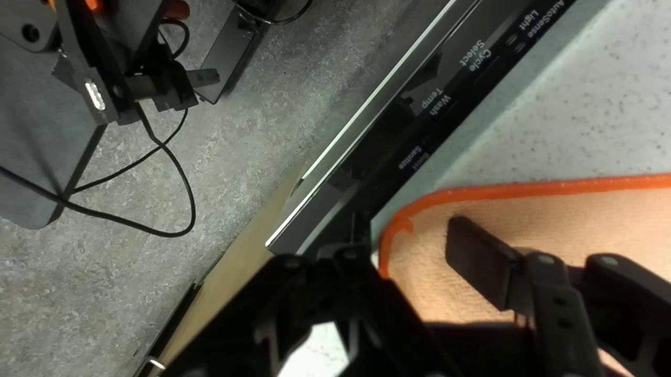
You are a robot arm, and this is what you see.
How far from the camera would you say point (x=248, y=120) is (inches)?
Approx. 42.6 inches
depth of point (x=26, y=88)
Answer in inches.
Approx. 10.5 inches
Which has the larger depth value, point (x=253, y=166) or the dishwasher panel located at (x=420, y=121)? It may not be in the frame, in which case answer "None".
Point (x=253, y=166)
